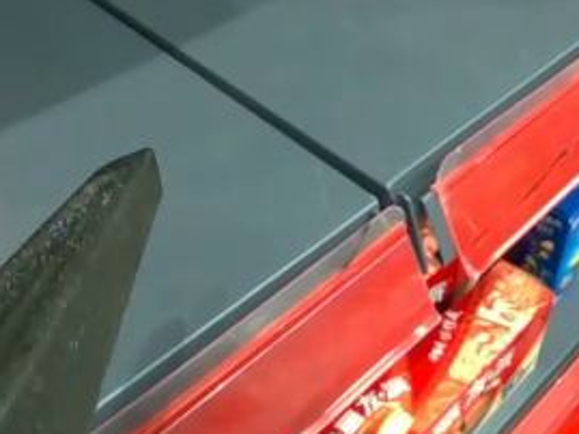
depth of the point at x=571, y=267
(Unit: mm) Roughly is fine.
about 680mm

how much behind the point at x=280, y=26 is the point at x=560, y=226
(Unit: mm) Roughly is fine.
about 304mm

What's the range from the camera to the shelf @ x=119, y=106? (Unit: mm) Roughly is fine.
about 283mm

Report the point-to-point distance between the shelf @ x=119, y=106 and the point at x=280, y=26. (Unit: mm) Roughly is fine.
about 77mm

What's the distance from my viewpoint to the point at x=414, y=265? (Unit: mm) Roughly is fine.
about 233mm

Which of these is closer to the viewer: the point at x=476, y=372 or the point at x=341, y=9?
the point at x=341, y=9

